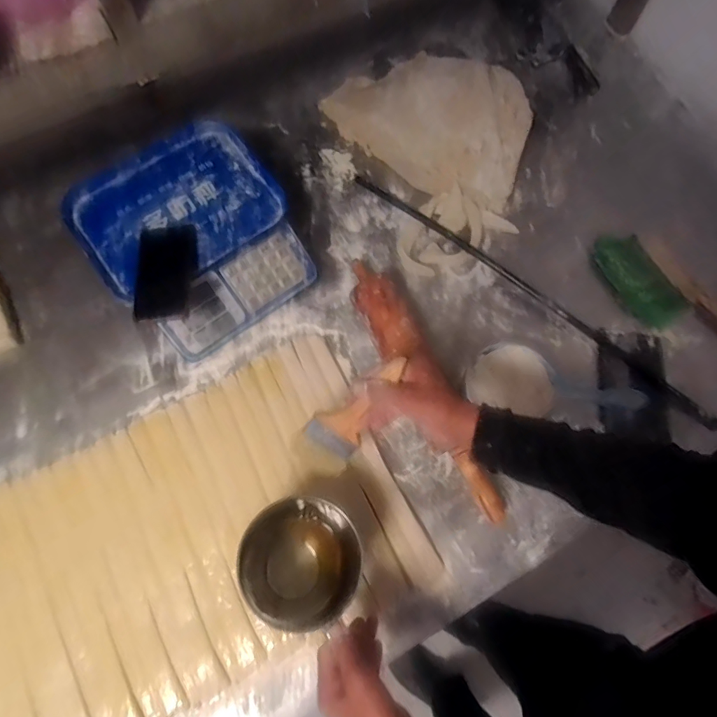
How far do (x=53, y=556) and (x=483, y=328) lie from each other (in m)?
0.75

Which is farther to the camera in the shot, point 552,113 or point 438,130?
point 552,113

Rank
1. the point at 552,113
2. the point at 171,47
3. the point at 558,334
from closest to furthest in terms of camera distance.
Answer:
the point at 171,47, the point at 558,334, the point at 552,113

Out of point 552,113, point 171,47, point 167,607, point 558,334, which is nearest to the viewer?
point 171,47

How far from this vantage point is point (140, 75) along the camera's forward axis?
1.914 ft

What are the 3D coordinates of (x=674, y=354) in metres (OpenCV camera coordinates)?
(0.548, -0.007, 0.792)

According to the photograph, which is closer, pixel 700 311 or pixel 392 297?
pixel 392 297

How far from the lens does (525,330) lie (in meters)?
0.80

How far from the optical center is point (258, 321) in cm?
77.1

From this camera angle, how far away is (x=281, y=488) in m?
0.69

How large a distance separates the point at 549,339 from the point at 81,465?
2.565 ft

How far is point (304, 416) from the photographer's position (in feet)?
2.38

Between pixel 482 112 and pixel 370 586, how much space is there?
834 millimetres

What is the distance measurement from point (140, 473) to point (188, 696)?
30.6 cm

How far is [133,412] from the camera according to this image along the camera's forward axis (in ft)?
2.39

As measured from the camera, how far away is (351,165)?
89.9 centimetres

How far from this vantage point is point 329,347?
0.77m

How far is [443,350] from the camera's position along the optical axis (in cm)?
78.2

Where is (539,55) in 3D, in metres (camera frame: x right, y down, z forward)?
(0.399, -0.666, 1.004)

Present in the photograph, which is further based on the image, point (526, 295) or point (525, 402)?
point (526, 295)

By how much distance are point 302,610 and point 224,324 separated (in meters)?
0.44

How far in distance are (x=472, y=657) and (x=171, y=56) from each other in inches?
61.95

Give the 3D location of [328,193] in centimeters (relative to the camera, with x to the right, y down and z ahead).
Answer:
(-5.7, -31.5, 87.2)
